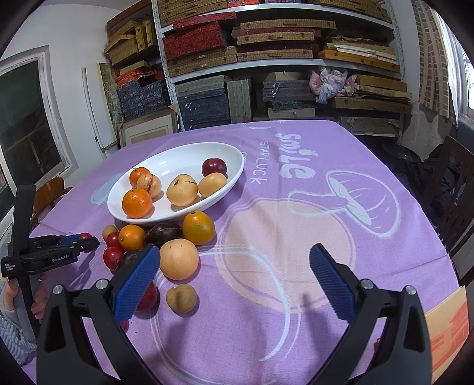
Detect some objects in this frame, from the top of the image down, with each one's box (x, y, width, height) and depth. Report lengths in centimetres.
white oval bowl: [107, 142, 137, 82], 39.4 cm
brown potato: [198, 172, 29, 26], 24.2 cm
brown potato: [166, 174, 32, 33], 24.1 cm
yellow round fruit: [182, 211, 33, 34], 19.2 cm
yellow round fruit: [160, 239, 39, 41], 16.4 cm
brown potato: [166, 284, 31, 30], 13.4 cm

